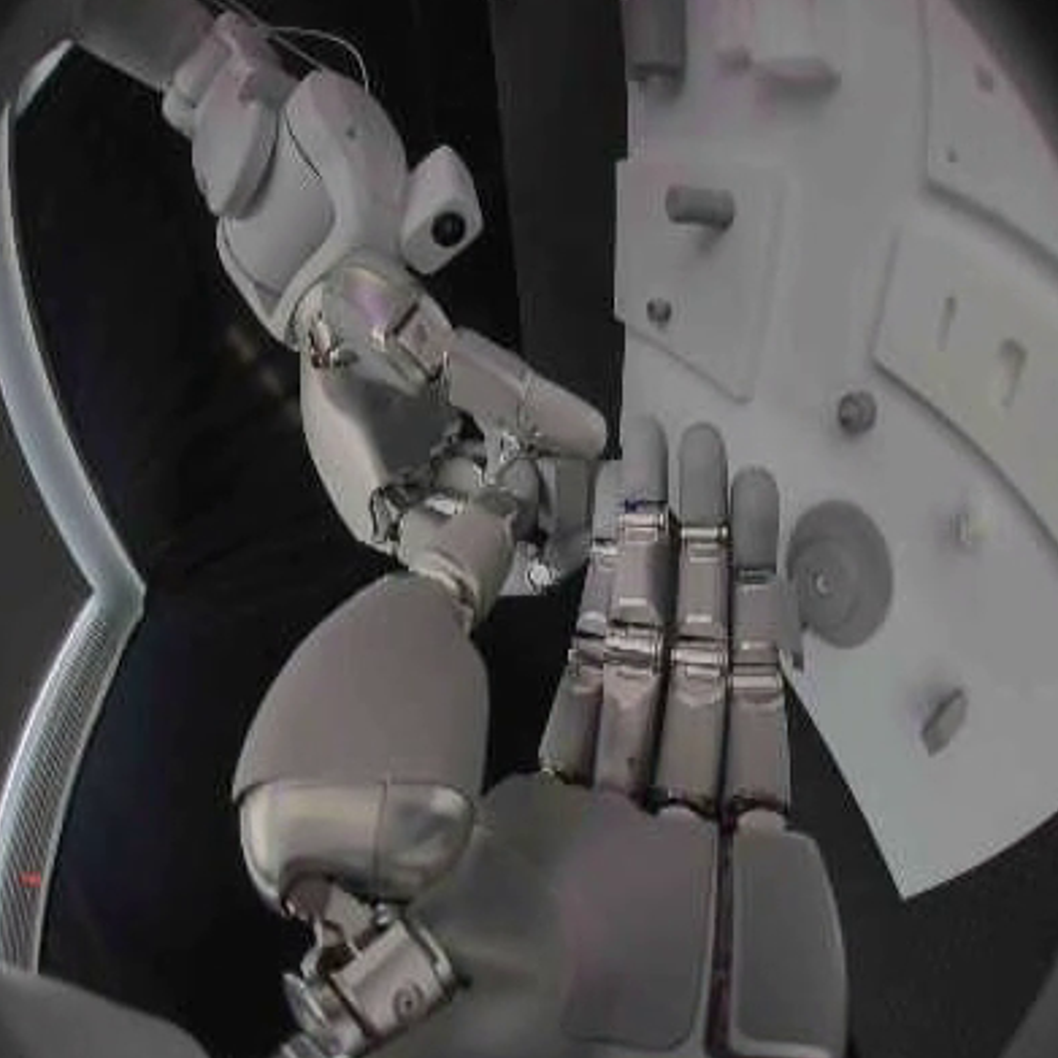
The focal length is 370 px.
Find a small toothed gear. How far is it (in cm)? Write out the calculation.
Pixel: (840, 577)
Edge pixels: (840, 501), (840, 648)
Apparent size = 648 - 501 = 147 px
Physical size ≈ 5.9 cm
Distance from the camera = focal length * physical size / apparent size = 370 * 5.9 / 147 = 14.9 cm
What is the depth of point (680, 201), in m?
0.135
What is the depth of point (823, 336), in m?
0.123
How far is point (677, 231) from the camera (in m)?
0.179
